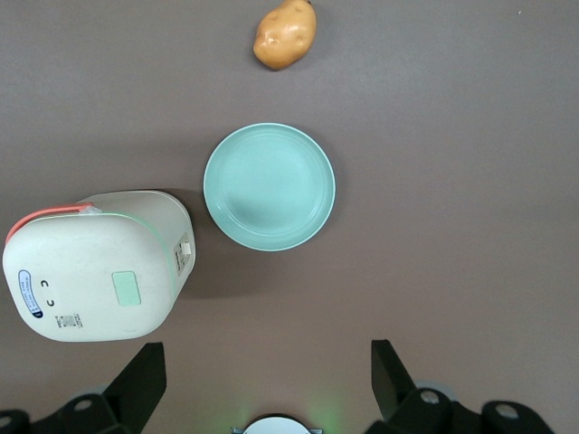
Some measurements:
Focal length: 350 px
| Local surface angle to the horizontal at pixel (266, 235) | 27° |
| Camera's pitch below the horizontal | 72° |
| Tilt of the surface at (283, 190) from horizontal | 0° |
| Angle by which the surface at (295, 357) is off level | 0° |
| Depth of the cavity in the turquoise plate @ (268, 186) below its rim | 0.017 metres |
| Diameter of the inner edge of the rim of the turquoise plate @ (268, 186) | 0.186 metres |
